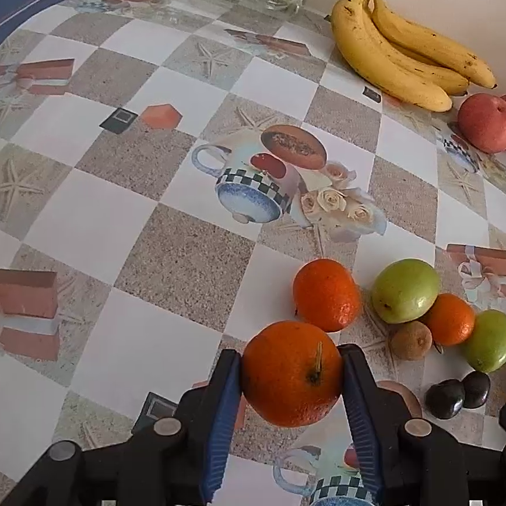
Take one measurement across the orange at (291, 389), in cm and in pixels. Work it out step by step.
True span ~ 3.6 cm
Endpoints: (291, 320), (291, 427)
Span in pixels = 427 - 320 = 107 px
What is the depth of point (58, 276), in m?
0.170
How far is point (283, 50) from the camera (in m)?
0.322
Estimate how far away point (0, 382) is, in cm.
13.5
